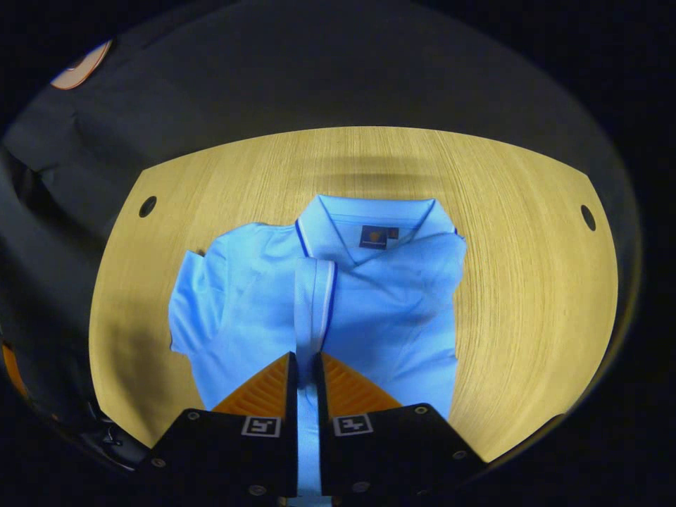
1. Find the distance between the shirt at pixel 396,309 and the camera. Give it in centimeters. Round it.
20cm
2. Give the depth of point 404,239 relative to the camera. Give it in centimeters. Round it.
23cm
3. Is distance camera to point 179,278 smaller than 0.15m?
nope
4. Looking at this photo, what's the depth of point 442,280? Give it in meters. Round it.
0.21m
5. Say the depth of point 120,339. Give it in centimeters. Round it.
22cm
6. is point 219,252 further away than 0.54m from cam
nope
